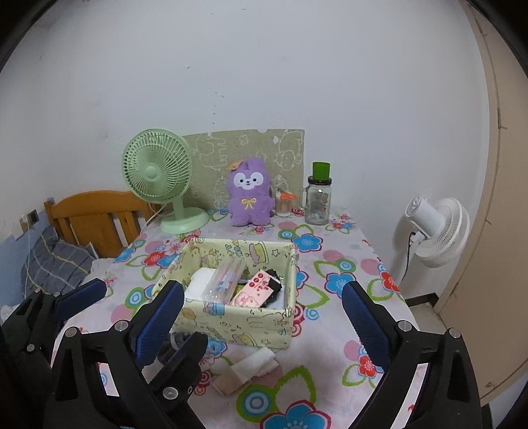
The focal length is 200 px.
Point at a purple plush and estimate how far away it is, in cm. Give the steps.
Location: (250, 204)
Edge pixels: (228, 193), (269, 191)
Size in pixels = √((269 - 228)² + (193 - 191)²) = 41 px
Real size ≈ 12.5 cm
Depth = focal length × real size / size in pixels = 200 × 12.5 / 41 = 61.0 cm
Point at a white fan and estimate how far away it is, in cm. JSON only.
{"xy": [435, 240], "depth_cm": 53.4}
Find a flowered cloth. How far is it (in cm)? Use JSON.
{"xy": [323, 380], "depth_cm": 20.8}
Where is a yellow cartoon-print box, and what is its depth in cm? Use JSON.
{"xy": [239, 325], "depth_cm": 23.8}
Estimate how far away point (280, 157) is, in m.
0.655
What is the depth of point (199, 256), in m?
0.376
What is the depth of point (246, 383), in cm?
21.2
